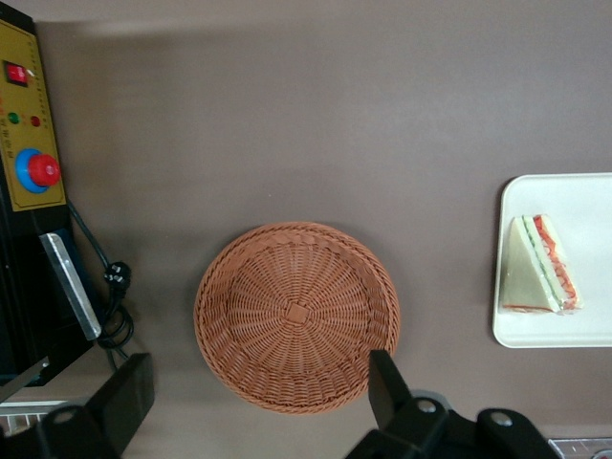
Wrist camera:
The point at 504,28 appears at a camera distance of 49.6 centimeters.
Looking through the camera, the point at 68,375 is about 61.4 centimeters away.
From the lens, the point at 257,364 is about 58.0 centimeters away.
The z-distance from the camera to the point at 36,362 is 47.0 centimeters.
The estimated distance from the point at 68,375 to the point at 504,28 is 84.7 centimeters.
